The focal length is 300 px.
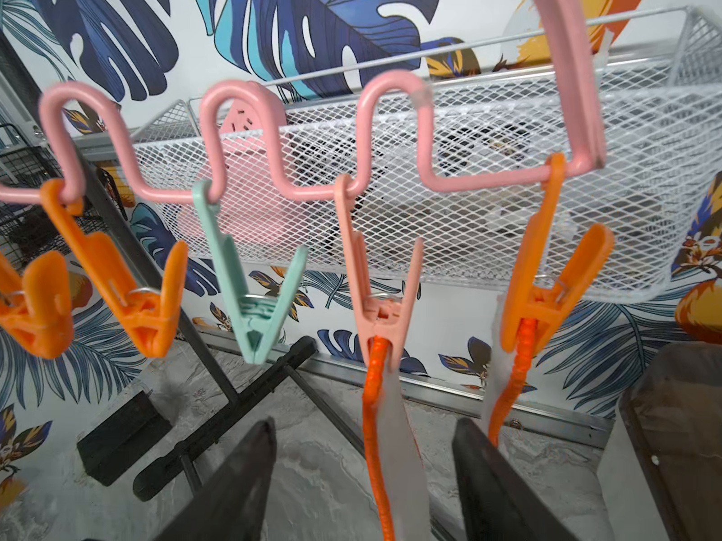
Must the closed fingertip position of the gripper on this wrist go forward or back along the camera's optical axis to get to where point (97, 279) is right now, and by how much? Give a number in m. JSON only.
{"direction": "forward", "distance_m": 0.025}

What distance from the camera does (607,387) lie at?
388mm

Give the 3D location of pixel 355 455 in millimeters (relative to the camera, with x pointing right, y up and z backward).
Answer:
(-8, -241, -427)

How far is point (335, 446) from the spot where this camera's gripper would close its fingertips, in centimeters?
39.5

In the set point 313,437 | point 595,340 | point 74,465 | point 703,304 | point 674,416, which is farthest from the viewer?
point 74,465

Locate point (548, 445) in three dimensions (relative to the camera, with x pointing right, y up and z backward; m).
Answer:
(0.243, -0.211, -0.392)

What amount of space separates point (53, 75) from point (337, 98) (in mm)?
428

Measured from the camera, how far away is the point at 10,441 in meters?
0.51

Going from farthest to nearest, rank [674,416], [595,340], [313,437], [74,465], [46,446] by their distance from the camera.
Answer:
1. [46,446]
2. [74,465]
3. [313,437]
4. [595,340]
5. [674,416]

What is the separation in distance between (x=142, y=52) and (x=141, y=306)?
1.208 feet

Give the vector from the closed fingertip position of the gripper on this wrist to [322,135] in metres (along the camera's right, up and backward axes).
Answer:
(-0.030, 0.143, -0.128)

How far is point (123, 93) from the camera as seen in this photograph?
39.1cm

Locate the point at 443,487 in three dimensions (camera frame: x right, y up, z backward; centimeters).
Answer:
(10.3, -25.1, -37.9)

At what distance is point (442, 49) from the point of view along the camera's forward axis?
239mm

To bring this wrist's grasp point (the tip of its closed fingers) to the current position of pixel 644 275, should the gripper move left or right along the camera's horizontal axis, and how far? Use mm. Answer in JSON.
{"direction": "right", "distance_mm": 151}

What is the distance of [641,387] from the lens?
0.26 meters

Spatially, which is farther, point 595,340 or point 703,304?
point 595,340

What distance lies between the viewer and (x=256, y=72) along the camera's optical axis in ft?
1.02

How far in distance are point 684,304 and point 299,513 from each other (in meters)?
0.48

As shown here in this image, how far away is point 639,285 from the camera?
0.16m

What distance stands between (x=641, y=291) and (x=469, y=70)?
0.19 m

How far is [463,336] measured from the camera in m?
0.43

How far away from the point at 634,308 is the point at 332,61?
38.5 cm

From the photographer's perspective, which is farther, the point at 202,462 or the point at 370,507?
the point at 202,462

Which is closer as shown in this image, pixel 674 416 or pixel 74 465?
pixel 674 416

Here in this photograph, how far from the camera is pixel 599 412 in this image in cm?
41.6

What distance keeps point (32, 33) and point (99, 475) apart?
564 mm
